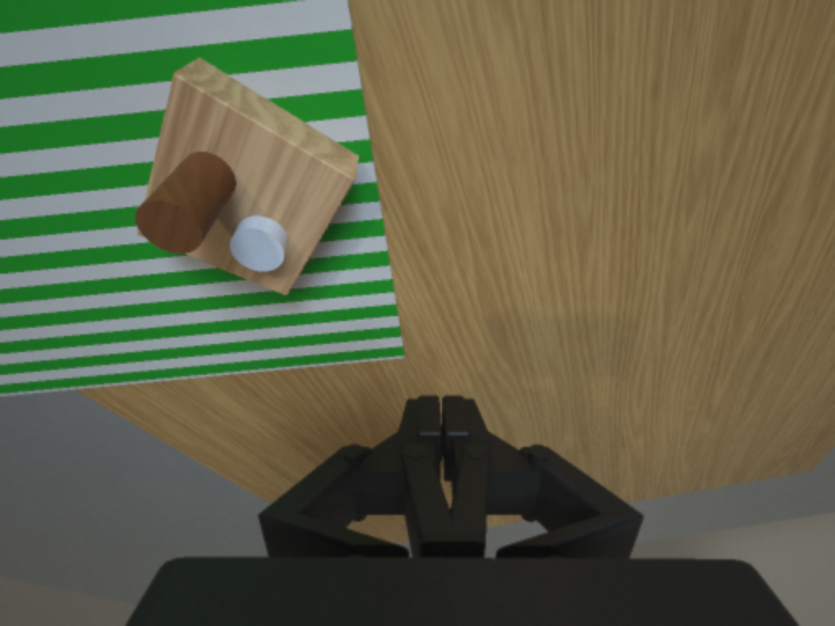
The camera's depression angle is 46 degrees.
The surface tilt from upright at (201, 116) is 90 degrees.
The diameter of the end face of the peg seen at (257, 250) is 2 centimetres.
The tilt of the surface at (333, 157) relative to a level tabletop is 89 degrees.
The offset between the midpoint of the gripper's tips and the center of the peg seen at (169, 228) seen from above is 9 centimetres.
